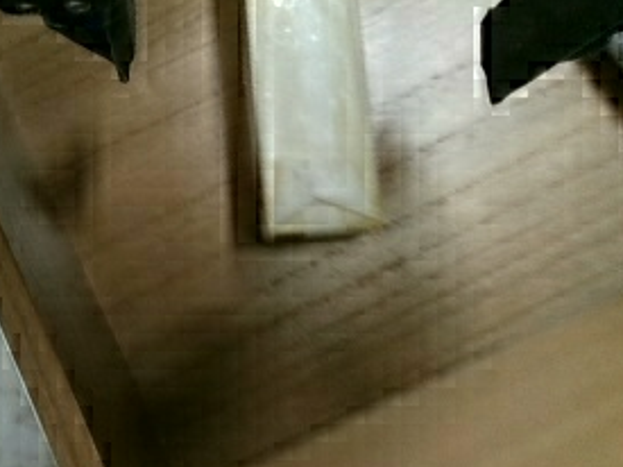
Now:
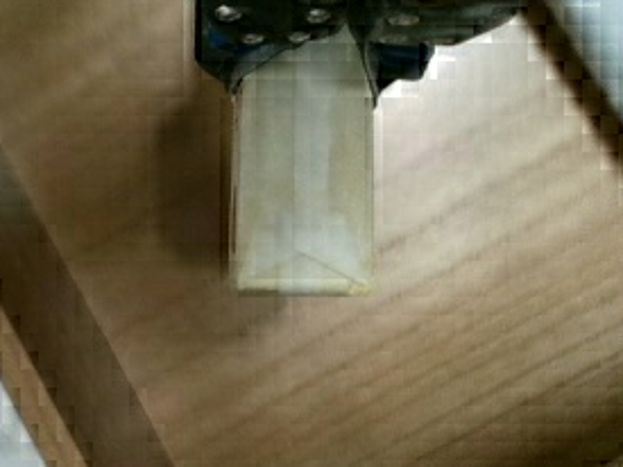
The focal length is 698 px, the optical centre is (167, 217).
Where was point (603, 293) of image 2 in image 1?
[602, 231]
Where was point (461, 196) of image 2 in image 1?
[451, 125]
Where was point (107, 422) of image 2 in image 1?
[65, 295]
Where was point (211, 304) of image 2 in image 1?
[190, 227]
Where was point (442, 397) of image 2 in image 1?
[431, 336]
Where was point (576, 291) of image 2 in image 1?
[573, 228]
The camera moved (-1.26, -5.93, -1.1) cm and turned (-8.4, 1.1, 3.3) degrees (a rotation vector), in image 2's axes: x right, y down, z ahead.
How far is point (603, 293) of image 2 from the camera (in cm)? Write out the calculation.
Same point in image 1: (602, 231)
Lens distortion: small
Without the rotation = (602, 231) rotated by (8.4, -1.1, -3.3) degrees = (585, 104)
Parallax in y = 104 - 293 = -189 px
Pixels from centre = 104 - 217 = -113 px
Depth = (focal length · move down - pixels from centre · move ahead) / parallax = (698 · (-5.93) - (-113) · (-1.1)) / (-189) = (-4139.14 - 124.3) / (-189) = -4263.44 / (-189) = 22.6 cm
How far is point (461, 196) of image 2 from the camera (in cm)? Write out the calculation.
Same point in image 1: (451, 125)
Lens distortion: small
Without the rotation = (451, 125) rotated by (8.4, -1.1, -3.3) degrees = (436, 3)
Parallax in y = 3 - 196 = -193 px
Pixels from centre = 3 - 217 = -214 px
Depth = (focal length · move down - pixels from centre · move ahead) / parallax = (698 · (-5.93) - (-214) · (-1.1)) / (-193) = (-4139.14 - 235.4) / (-193) = -4374.54 / (-193) = 22.7 cm
